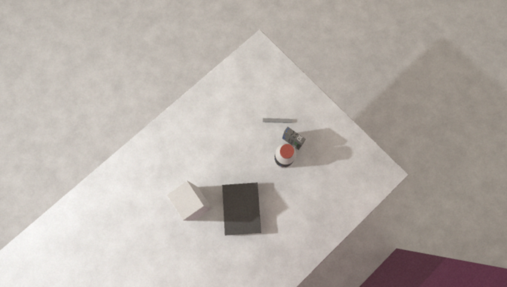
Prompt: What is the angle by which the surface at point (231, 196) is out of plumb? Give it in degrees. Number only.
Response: 90

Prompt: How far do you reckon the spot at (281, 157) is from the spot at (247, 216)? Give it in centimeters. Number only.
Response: 16

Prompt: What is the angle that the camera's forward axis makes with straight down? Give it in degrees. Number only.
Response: 12

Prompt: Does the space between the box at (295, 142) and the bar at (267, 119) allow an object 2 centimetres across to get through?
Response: Yes.

